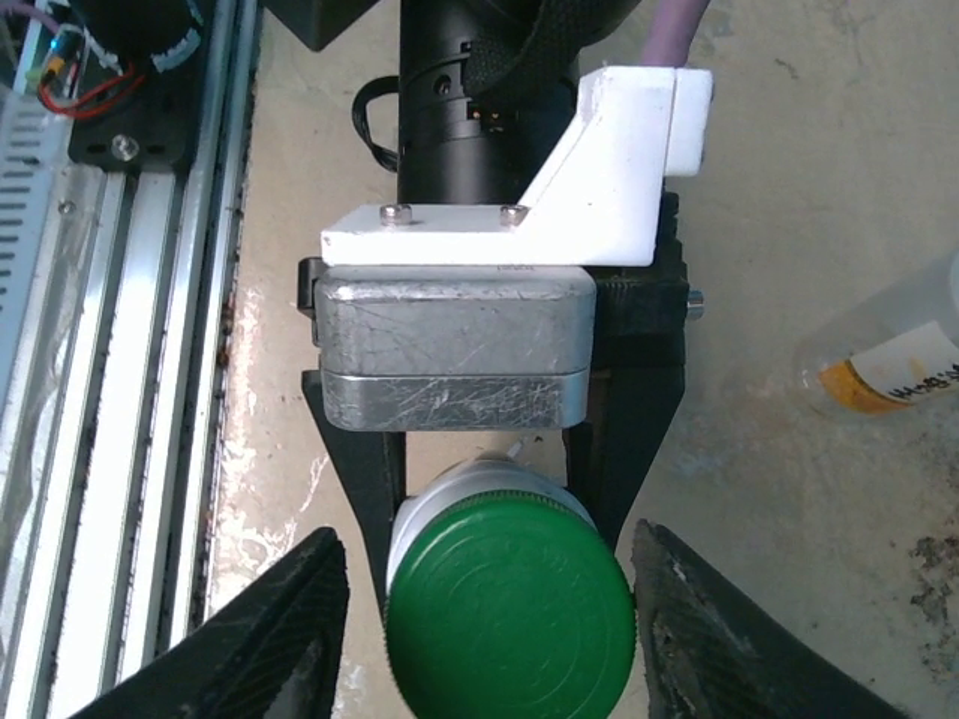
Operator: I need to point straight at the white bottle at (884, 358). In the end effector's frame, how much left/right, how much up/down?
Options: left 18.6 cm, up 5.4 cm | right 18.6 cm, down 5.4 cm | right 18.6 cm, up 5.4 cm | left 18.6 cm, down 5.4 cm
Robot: right 18.6 cm, down 5.4 cm
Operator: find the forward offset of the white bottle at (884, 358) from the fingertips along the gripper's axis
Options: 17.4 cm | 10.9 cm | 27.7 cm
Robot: 17.4 cm
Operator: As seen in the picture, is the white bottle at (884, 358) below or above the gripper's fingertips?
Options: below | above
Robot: above
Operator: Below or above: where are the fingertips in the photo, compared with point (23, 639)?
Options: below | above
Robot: above
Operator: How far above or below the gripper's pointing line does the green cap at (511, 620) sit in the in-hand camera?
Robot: down 0.5 cm
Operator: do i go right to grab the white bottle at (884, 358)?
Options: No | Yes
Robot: Yes
